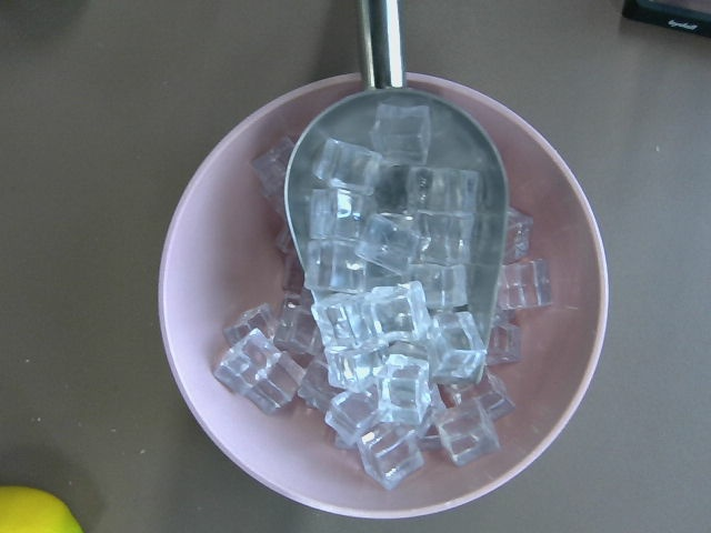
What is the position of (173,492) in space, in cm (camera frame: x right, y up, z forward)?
(-12.0, -15.0, 33.7)

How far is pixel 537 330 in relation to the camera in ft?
0.901

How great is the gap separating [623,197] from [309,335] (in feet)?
0.695

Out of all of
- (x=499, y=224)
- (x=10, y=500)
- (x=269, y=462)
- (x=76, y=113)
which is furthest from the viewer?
(x=76, y=113)

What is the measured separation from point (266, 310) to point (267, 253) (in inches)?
1.54

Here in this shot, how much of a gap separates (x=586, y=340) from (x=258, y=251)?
18.1 cm

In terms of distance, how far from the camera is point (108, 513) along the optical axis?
339 millimetres

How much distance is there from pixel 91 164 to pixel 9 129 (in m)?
0.062

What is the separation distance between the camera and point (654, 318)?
318 millimetres

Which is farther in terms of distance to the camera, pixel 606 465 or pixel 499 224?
pixel 606 465

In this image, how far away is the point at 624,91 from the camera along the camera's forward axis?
319 millimetres

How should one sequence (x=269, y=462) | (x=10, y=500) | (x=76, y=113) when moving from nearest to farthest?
(x=269, y=462)
(x=10, y=500)
(x=76, y=113)

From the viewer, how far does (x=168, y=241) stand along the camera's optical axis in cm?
23.4

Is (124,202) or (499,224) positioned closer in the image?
(499,224)

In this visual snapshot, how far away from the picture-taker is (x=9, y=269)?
342 mm

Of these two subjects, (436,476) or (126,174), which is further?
(126,174)

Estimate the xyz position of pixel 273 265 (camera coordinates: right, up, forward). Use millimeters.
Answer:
(-51, -1, 314)

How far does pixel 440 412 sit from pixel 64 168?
285 mm

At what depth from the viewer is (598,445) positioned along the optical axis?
0.321 metres

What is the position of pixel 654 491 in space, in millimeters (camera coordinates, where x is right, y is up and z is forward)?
(186, -141, 319)

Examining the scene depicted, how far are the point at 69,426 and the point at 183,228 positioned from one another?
0.195m

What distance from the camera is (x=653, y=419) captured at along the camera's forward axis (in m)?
0.319

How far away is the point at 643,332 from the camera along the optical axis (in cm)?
31.9
